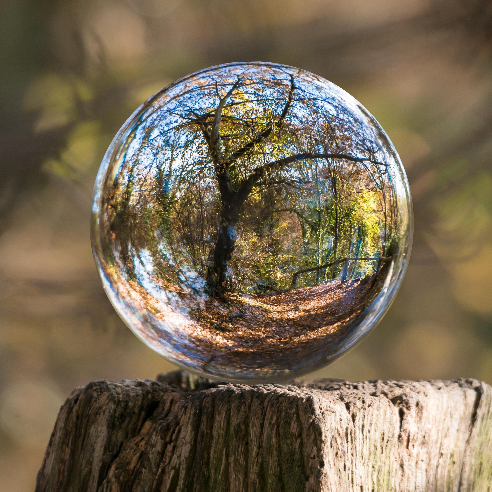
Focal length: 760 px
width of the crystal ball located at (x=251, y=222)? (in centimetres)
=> 8.0
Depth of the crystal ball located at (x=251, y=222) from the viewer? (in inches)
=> 7.2
